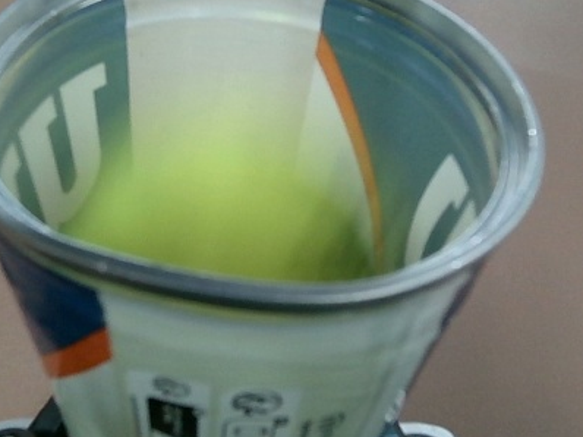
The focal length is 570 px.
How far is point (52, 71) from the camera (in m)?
0.11
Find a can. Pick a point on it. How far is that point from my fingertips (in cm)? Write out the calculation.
Where the fingertips would meet: pixel (222, 407), depth ≈ 16.4 cm
Can: pixel (223, 398), depth ≈ 7.6 cm
Ahead = object depth - fingertip depth = 7.6 - 16.4 = -8.8 cm
Right of the fingertips ≈ 0.6 cm
Down from the fingertips ≈ -3.5 cm
Distance = √(ahead² + right² + down²) = √((-8.8)² + 0.6² + (-3.5)²) = 9.5 cm
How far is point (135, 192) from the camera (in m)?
0.15
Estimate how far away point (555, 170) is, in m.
0.36
